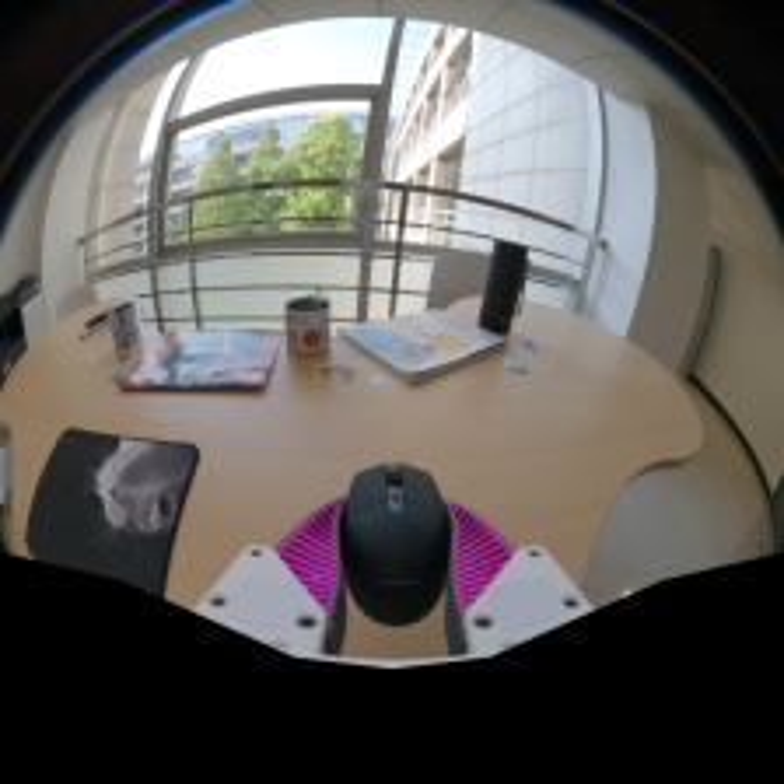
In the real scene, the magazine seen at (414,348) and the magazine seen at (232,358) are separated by twelve inches, point to point.
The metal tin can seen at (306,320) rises three inches from the tabletop.
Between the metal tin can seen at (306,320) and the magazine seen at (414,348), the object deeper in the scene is the magazine.
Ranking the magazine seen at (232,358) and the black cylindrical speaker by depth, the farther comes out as the black cylindrical speaker.
